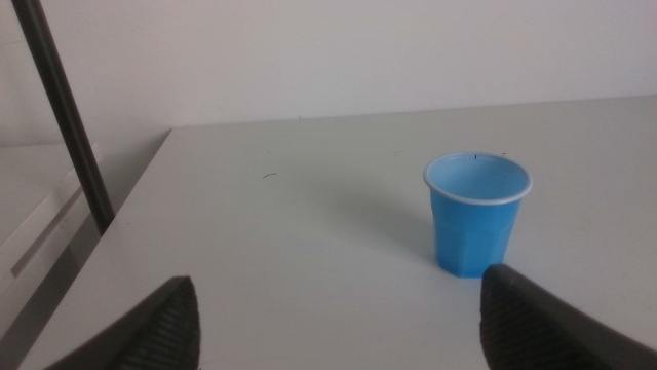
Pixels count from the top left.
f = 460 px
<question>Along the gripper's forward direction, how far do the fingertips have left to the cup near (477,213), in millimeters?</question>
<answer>For the fingertips to be even with the cup near (477,213), the arm must advance 190 mm.</answer>
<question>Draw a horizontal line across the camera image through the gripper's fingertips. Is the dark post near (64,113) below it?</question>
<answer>No.</answer>
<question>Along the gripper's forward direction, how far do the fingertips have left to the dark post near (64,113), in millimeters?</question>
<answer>For the fingertips to be even with the dark post near (64,113), the arm must advance 320 mm.</answer>
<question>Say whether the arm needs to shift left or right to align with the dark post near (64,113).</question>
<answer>The side of the gripper that the dark post near (64,113) is on is the left.</answer>
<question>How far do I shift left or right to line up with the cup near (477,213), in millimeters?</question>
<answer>The lateral move that lines the hand up with the cup near (477,213) is 99 mm to the right.</answer>
